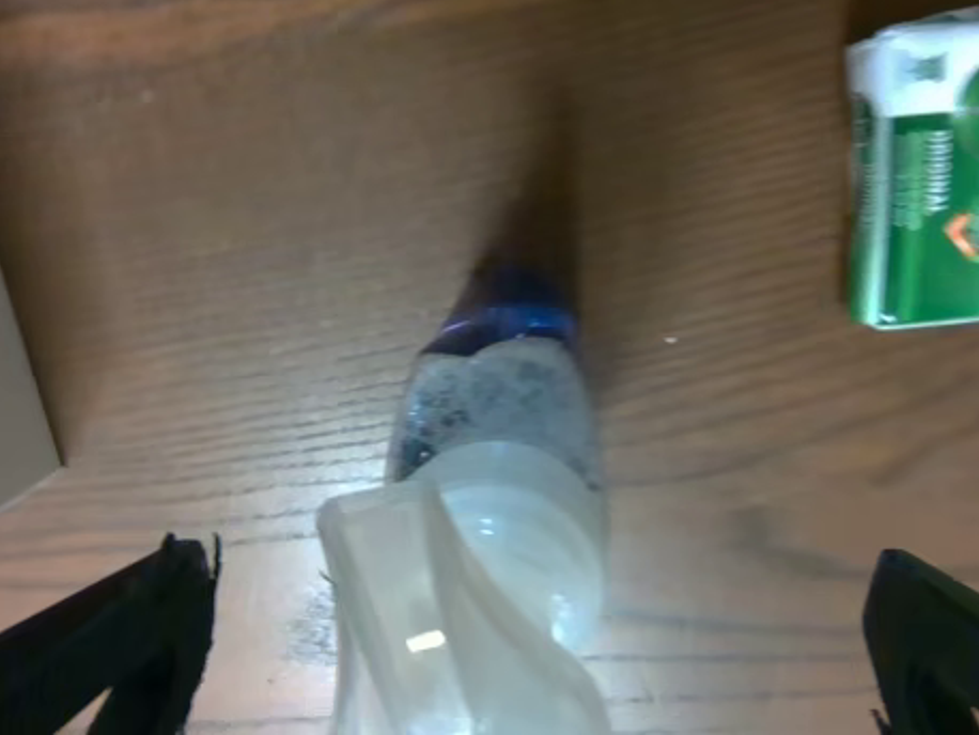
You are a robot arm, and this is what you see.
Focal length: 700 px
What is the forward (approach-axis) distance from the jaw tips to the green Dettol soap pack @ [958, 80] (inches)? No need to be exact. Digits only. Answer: 5
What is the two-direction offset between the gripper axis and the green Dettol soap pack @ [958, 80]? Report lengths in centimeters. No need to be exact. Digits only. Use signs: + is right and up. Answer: (12, 6)
